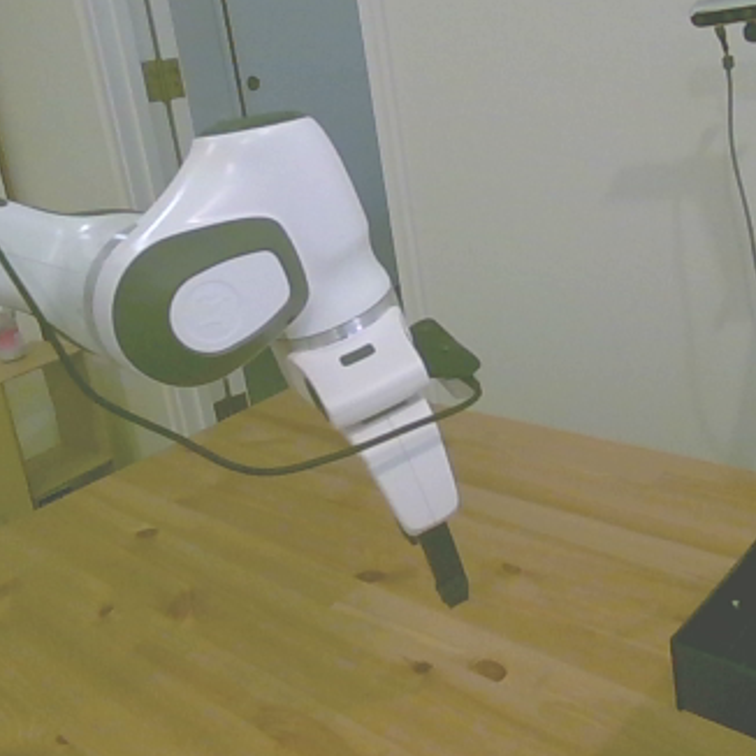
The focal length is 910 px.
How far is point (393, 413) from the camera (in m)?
0.54
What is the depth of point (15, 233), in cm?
54.0
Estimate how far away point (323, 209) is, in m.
0.54
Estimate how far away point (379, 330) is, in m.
0.56
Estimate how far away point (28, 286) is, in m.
0.55
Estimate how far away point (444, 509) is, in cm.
54.3
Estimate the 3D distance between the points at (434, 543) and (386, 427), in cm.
11.3
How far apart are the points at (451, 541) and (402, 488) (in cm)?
9.1
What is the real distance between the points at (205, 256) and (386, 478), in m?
0.17
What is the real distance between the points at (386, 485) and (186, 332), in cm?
14.5
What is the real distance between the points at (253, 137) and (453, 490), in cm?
23.7
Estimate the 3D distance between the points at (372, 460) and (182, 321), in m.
0.14
